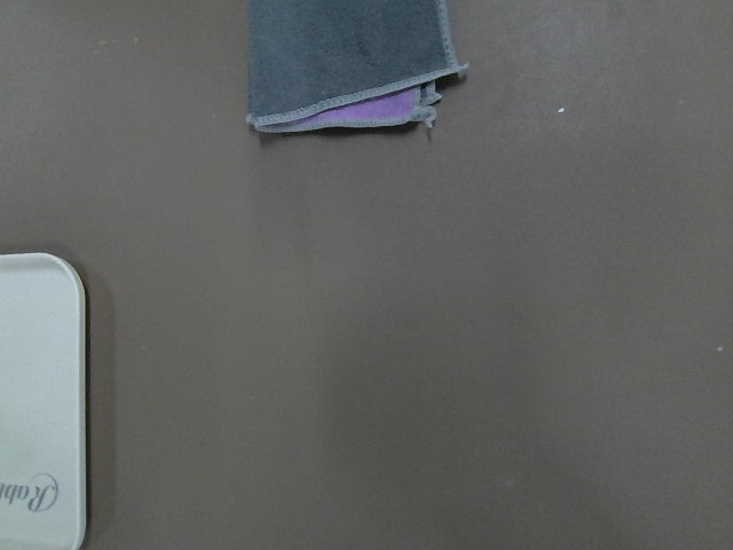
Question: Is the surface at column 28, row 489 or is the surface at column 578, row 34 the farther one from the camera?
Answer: Probably the surface at column 28, row 489.

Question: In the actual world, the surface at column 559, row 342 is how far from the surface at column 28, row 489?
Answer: approx 38.1 cm

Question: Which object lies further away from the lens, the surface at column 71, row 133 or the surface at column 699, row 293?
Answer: The surface at column 71, row 133, I'd say.

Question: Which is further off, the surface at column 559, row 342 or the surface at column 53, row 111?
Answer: The surface at column 53, row 111, by depth.

